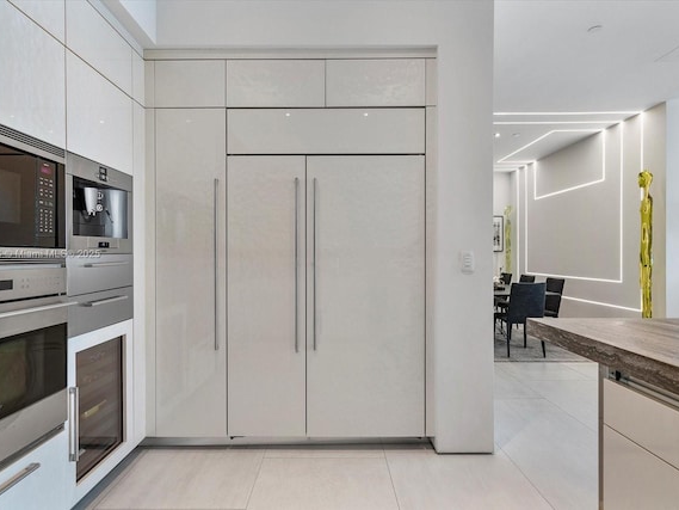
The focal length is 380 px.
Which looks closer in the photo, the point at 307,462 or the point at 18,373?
the point at 18,373

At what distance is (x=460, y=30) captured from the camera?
231 cm

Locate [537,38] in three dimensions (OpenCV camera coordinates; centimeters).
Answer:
(170, -185, 328)

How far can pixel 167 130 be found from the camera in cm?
232

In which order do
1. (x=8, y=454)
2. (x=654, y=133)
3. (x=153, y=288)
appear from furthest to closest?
(x=654, y=133)
(x=153, y=288)
(x=8, y=454)

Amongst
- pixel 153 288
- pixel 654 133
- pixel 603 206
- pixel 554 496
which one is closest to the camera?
pixel 554 496

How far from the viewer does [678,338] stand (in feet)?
3.65

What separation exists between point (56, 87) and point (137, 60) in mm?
803

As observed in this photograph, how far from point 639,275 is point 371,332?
15.8 ft

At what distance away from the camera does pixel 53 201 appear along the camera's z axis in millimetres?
1548

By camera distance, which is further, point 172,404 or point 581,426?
point 581,426

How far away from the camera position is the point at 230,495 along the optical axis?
193cm

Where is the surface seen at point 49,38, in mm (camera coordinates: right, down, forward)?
(-1210, -900, 1539)

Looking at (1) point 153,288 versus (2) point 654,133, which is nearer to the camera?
(1) point 153,288

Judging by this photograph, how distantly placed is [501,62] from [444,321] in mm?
2828

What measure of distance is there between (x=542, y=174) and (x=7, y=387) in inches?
327

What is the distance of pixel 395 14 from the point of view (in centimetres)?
230

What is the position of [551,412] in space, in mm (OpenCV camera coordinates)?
(1673, 1243, 3024)

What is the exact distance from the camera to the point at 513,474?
215 centimetres

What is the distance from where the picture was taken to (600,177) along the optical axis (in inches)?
234

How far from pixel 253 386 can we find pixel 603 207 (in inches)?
236

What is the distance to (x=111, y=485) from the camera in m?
1.99

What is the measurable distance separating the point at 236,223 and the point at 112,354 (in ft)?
3.26
